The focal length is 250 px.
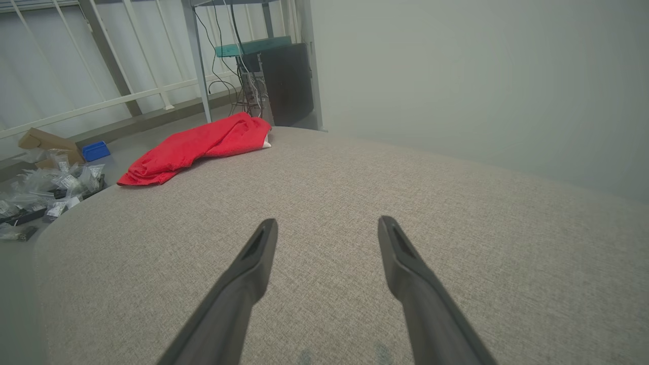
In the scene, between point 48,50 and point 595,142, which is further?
point 48,50

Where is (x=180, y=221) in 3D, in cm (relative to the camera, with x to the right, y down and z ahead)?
(-16.3, 2.2, 28.1)

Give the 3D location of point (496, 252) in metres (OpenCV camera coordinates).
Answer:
(0.136, 0.039, 0.196)

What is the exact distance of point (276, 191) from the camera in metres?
0.305

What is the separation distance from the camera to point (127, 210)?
1.064ft

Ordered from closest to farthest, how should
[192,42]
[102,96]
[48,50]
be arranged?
[192,42] → [48,50] → [102,96]

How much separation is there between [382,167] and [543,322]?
0.232 metres

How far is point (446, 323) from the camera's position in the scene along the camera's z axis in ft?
0.202

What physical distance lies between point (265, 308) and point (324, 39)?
0.736 meters

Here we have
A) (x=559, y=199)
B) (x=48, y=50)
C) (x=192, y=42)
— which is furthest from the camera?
(x=48, y=50)

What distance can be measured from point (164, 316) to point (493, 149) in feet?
2.143

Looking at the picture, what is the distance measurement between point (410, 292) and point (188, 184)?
35.7cm

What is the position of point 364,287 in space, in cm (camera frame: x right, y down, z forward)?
(2.9, 6.2, 18.3)

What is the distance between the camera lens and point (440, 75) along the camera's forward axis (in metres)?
0.548

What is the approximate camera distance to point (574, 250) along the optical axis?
0.190 meters

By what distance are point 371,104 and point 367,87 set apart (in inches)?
1.83

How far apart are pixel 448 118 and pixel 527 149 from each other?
17.4cm

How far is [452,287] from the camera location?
174 mm

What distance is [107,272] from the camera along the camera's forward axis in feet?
0.792

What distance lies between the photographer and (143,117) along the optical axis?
161.8cm

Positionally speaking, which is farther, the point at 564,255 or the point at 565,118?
the point at 565,118

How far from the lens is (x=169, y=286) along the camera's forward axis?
0.212m

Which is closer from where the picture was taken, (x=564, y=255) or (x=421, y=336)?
(x=421, y=336)
